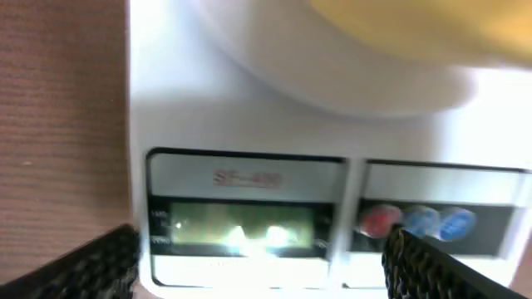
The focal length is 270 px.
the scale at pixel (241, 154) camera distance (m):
0.089
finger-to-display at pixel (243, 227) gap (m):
0.010
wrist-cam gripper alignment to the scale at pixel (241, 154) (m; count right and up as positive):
[-0.008, 0.032]
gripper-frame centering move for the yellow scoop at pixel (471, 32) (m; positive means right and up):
[0.062, 0.068]
